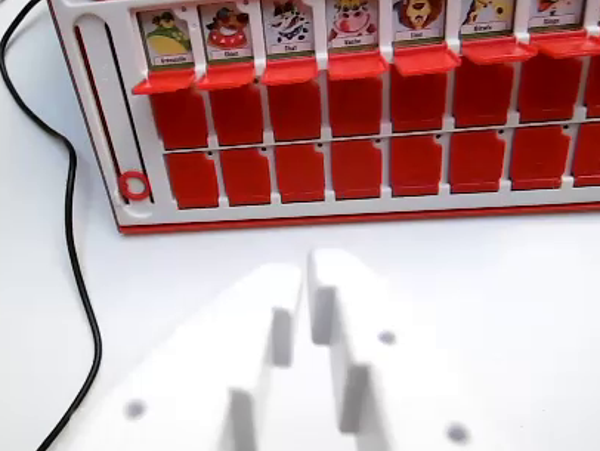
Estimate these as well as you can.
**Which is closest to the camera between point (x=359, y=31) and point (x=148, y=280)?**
point (x=359, y=31)

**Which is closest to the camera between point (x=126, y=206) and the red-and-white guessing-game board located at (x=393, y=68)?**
red-and-white guessing-game board located at (x=393, y=68)

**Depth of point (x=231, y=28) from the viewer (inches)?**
10.1

